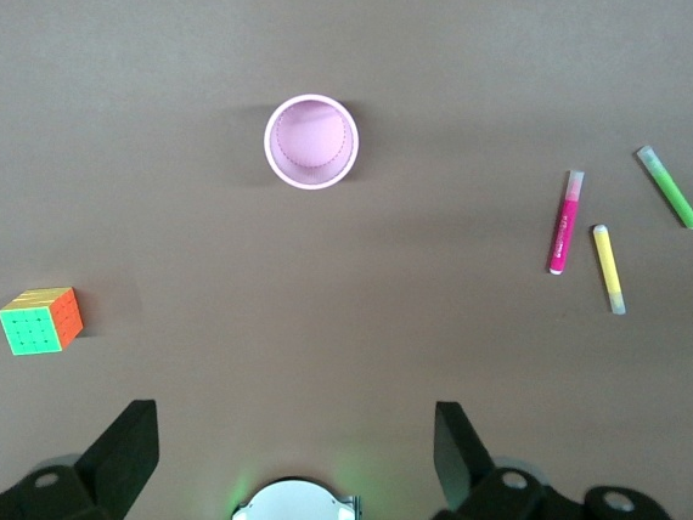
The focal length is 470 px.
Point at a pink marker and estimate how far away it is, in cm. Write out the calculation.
Position in the image: (565, 220)
Edge pixels: (555, 274), (577, 172)
Span in pixels = sqrt((577 - 555)^2 + (274 - 172)^2) = 104 px
Physical span: about 12.9 cm
Distance = focal length * physical span / span in pixels = 470 * 12.9 / 104 = 58.3 cm
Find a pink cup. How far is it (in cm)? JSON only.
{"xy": [311, 142], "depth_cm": 54.0}
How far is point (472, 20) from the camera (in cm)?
50.6
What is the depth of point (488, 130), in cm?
54.6
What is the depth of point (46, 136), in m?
0.531
